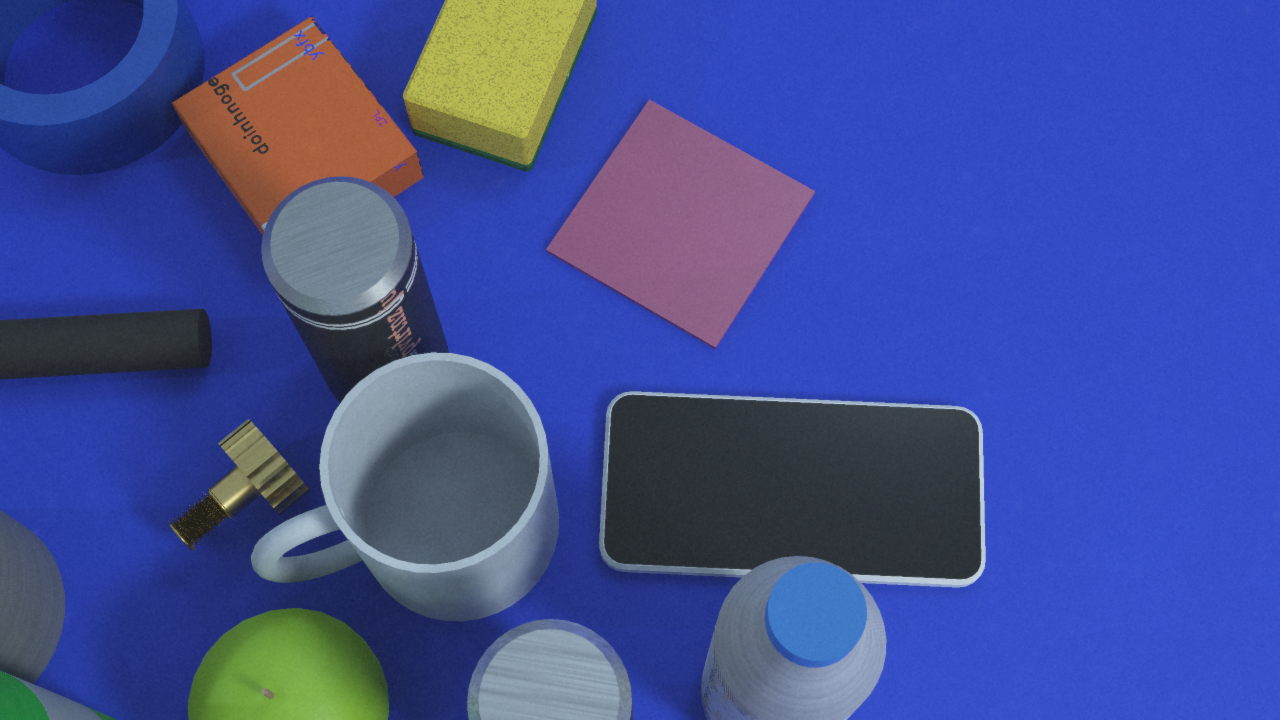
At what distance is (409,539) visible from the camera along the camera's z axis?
2.233 ft

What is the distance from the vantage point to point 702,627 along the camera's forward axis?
673 mm

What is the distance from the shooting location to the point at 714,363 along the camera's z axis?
71.0 centimetres

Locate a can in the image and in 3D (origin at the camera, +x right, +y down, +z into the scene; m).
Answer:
[350,279], at (-0.101, -0.028, 0.578)

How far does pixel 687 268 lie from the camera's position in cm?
72.1

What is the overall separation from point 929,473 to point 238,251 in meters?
0.312

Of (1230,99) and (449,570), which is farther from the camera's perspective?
(1230,99)

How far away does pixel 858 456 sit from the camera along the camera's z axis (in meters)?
0.688

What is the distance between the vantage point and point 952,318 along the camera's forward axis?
0.717 m

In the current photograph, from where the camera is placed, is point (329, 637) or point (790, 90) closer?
point (329, 637)

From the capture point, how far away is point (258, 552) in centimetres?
60.7

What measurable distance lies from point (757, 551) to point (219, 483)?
0.715ft

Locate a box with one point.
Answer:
(294, 123)

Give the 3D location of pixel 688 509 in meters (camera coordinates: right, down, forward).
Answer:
(0.020, 0.061, 0.681)

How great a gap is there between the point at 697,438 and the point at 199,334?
0.692 feet

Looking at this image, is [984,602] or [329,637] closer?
[329,637]

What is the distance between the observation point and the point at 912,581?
26.49 inches

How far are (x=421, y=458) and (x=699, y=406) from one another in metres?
0.118

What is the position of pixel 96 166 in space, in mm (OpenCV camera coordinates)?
(-239, -85, 732)
